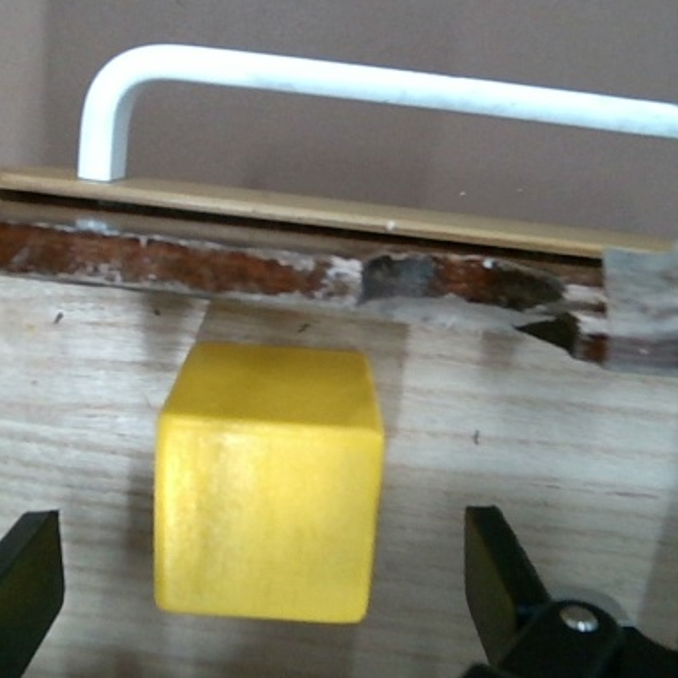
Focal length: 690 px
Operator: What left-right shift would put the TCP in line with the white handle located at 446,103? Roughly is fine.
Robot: Around 4 centimetres right.
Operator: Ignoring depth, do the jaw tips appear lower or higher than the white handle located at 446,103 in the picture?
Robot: The jaw tips are lower in the picture.
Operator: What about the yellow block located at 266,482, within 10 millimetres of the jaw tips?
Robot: no
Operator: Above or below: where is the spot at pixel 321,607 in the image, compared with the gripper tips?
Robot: The spot at pixel 321,607 appears below the gripper tips in the image.
